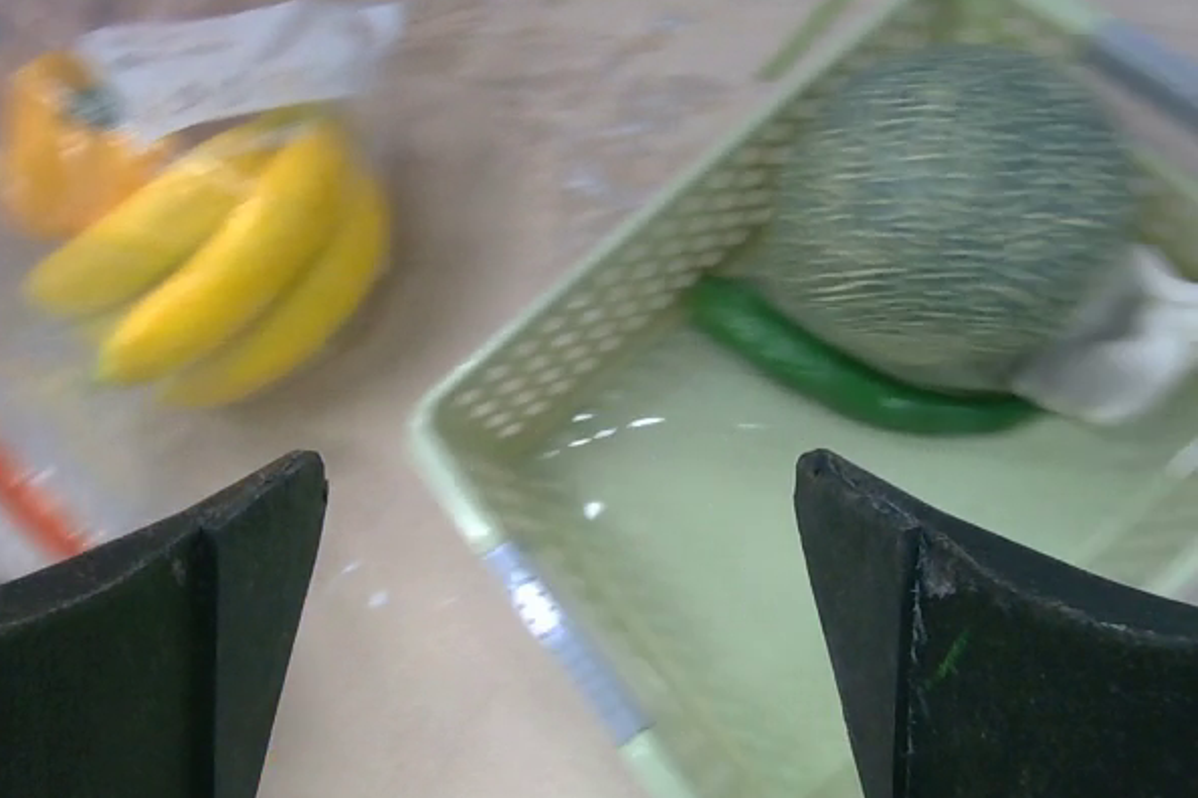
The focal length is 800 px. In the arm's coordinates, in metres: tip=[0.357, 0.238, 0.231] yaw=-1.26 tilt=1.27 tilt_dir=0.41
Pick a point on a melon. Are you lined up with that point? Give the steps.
Melon: pixel (958, 203)
Spot straight below the gripper: (712, 590)
Offset right in the image ≈ 0.098 m
Offset up in the image ≈ 0.099 m
Image right, in the arm's axes = (cos(yaw), sin(yaw)) = (cos(-1.26), sin(-1.26)) = (0.306, -0.952)
Image up, in the arm's axes = (-sin(yaw), cos(yaw)) = (0.952, 0.306)
Move = offset right · image right + offset up · image up = 0.098 · (0.306, -0.952) + 0.099 · (0.952, 0.306) = (0.124, -0.063) m
Target = tip + move = (0.357, 0.238) + (0.124, -0.063) = (0.481, 0.175) m
Length of the move = √(0.124² + (-0.063)²) = 0.139 m
Lined up (within 0.02 m)? 0.139 ≥ 0.02, so no
